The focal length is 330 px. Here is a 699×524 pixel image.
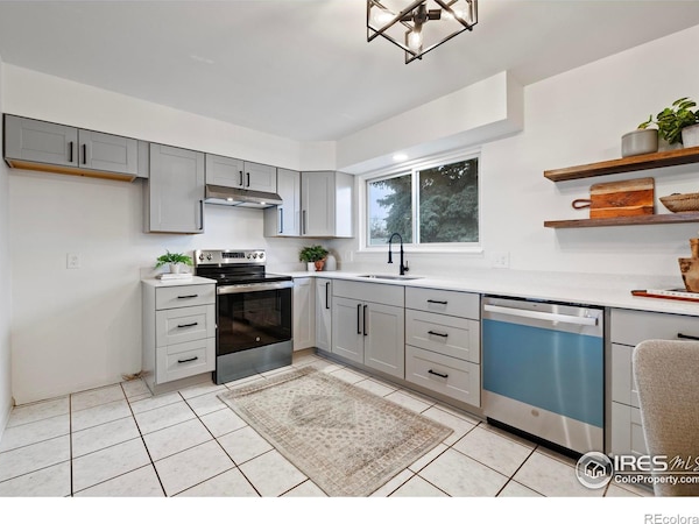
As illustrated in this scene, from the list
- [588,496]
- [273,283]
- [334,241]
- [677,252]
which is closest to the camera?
[588,496]

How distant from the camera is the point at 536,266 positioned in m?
2.53

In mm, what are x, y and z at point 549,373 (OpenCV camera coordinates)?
(1147, 640, 1929)

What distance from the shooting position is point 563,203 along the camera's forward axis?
2394 mm

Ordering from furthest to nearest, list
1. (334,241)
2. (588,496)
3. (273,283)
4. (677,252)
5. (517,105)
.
1. (334,241)
2. (273,283)
3. (517,105)
4. (677,252)
5. (588,496)

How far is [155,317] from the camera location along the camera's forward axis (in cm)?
256

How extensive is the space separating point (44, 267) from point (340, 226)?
264 cm

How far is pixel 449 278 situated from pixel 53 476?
2.87 m

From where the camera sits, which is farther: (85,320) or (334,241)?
(334,241)

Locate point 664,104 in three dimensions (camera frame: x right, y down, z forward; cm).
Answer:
(188, -94, 201)

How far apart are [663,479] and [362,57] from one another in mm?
2408

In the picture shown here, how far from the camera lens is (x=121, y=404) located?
2.47 meters

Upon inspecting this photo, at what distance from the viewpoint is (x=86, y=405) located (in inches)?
96.4

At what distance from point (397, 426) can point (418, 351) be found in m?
0.60

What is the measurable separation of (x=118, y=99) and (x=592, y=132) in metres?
3.53

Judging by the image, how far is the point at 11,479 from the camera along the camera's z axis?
1.65 metres

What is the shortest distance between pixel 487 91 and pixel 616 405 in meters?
2.14

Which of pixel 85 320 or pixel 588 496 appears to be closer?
pixel 588 496

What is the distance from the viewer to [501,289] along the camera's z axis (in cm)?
221

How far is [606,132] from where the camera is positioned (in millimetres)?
2210

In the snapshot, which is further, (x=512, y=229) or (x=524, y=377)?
(x=512, y=229)

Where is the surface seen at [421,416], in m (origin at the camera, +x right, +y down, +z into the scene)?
(0.49, 1.06, 2.30)

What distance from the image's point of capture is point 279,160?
364cm
